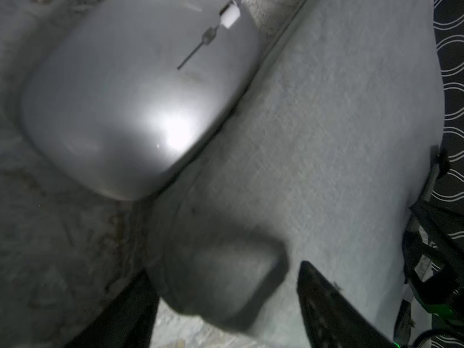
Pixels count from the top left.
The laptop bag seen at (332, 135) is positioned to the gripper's right.
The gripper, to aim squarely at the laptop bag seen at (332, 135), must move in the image up.
